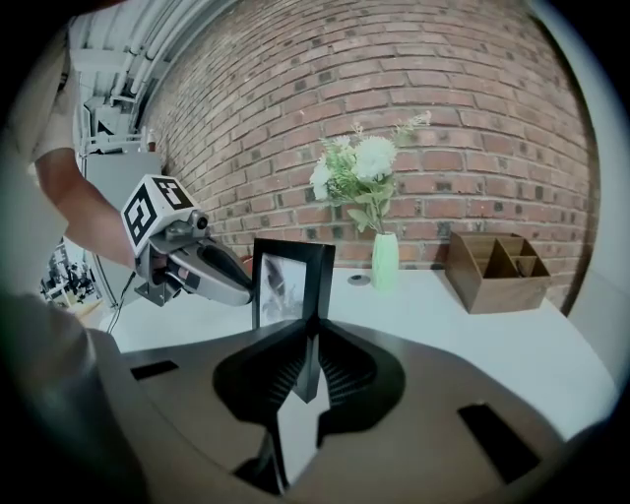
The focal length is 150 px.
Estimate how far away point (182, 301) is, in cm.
35.1
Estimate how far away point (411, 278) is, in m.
0.337
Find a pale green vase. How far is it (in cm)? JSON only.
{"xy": [386, 244], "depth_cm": 27.2}
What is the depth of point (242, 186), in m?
0.499
